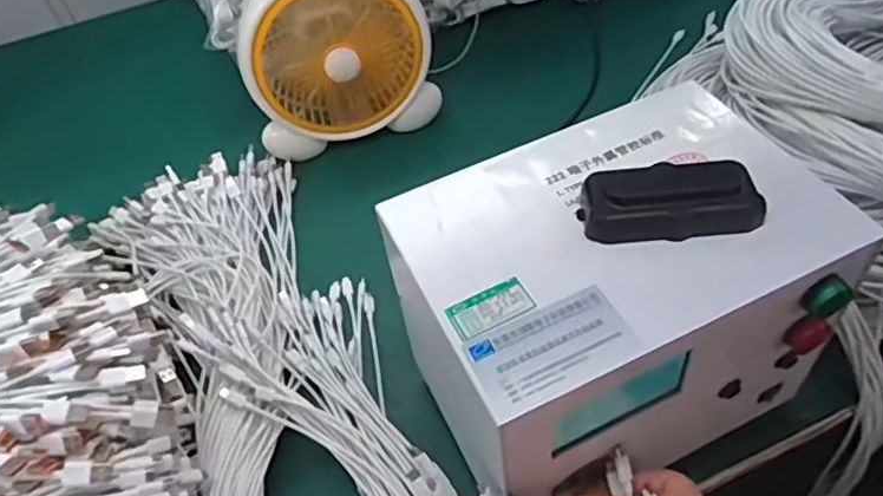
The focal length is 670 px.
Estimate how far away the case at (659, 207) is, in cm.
42.4
